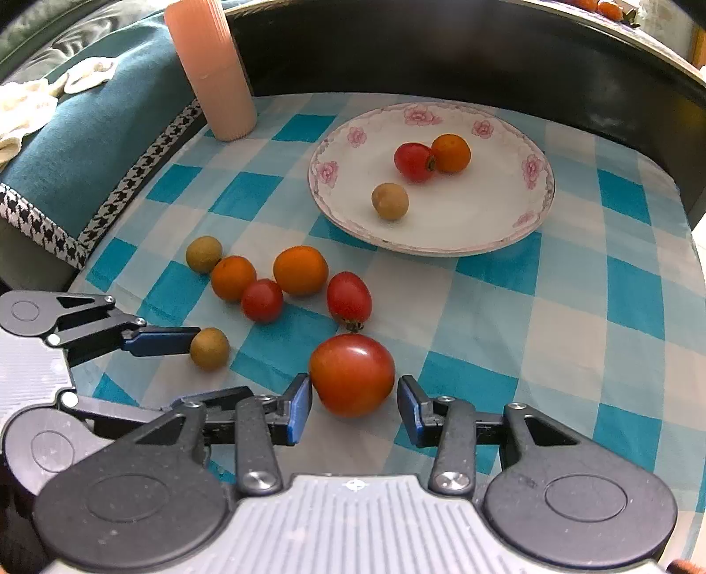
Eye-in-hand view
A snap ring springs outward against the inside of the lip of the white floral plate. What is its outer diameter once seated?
6.8in.
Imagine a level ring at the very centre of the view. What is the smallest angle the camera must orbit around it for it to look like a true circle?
33°.
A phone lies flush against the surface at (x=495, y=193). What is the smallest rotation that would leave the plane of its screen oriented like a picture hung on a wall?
81°.
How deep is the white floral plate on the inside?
1.1in.
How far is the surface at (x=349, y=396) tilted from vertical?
47°.
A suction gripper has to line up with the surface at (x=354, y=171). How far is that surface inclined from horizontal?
22°.
